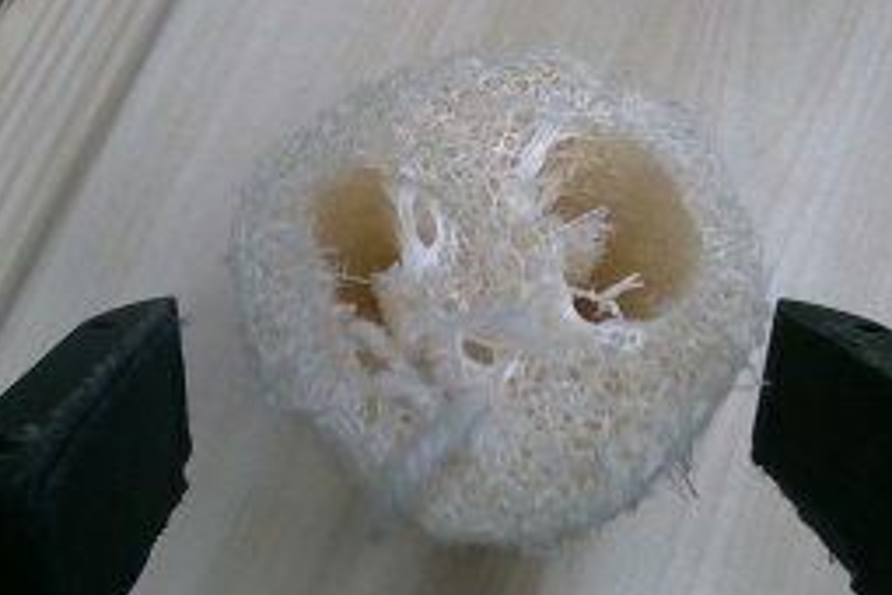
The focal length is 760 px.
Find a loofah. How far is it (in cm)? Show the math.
Position in the image: (501, 281)
Endpoints: (350, 98), (660, 478)
Size in pixels = √((660 - 350)² + (478 - 98)²) = 490 px
Physical size ≈ 5.8 cm
Distance = focal length × physical size / size in pixels = 760 × 5.8 / 490 = 9.0 cm
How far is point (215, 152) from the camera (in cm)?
17.3
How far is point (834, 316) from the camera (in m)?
0.090
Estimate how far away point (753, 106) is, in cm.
17.7
